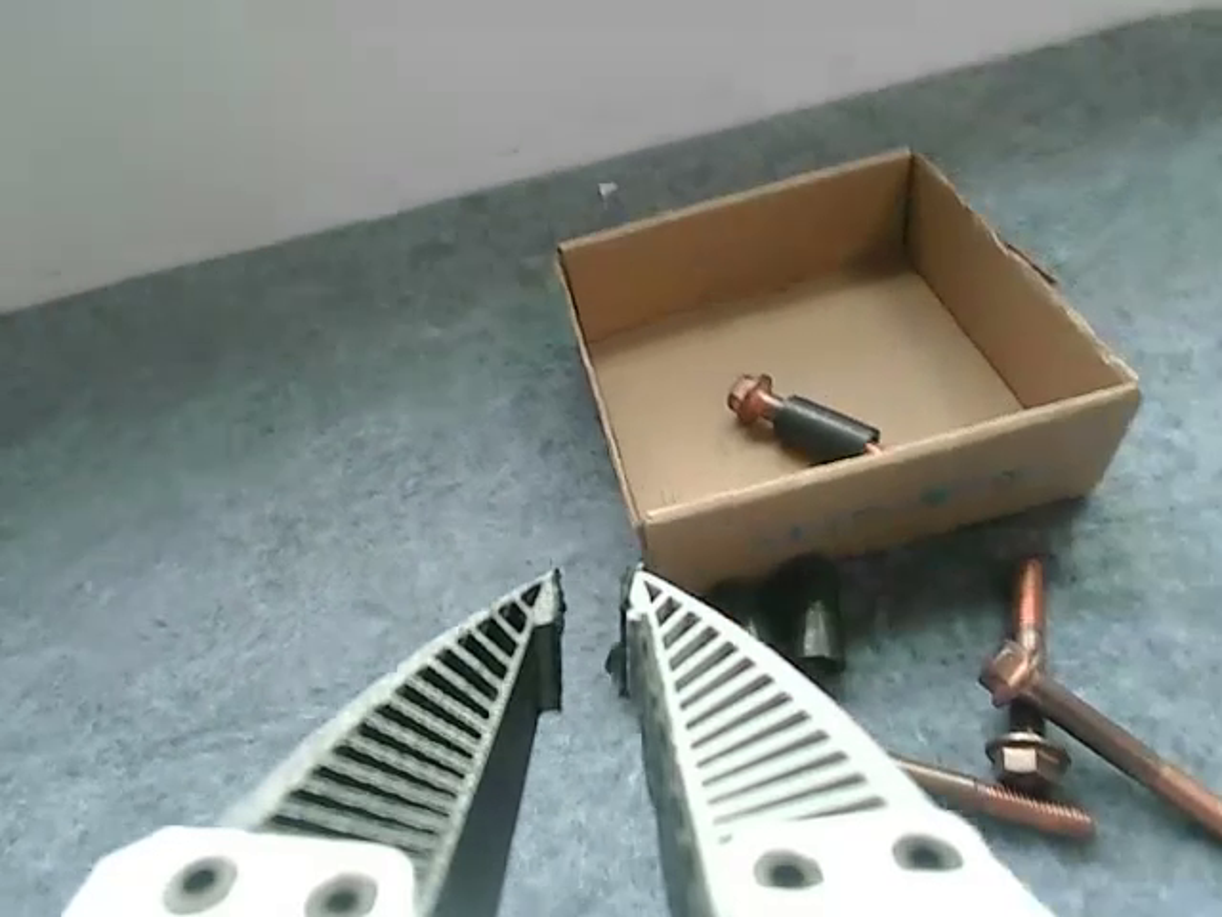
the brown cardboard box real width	168 mm
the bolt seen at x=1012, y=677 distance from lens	232 mm
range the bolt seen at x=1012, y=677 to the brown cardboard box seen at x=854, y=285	197 mm
